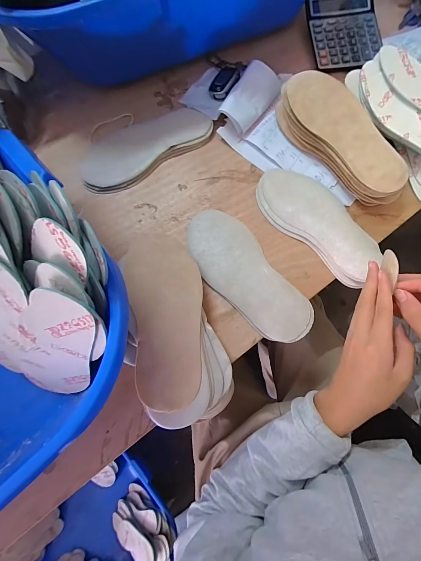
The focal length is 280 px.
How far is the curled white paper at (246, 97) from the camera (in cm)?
48.1
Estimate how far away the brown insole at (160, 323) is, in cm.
36.1
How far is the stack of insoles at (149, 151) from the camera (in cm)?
47.5
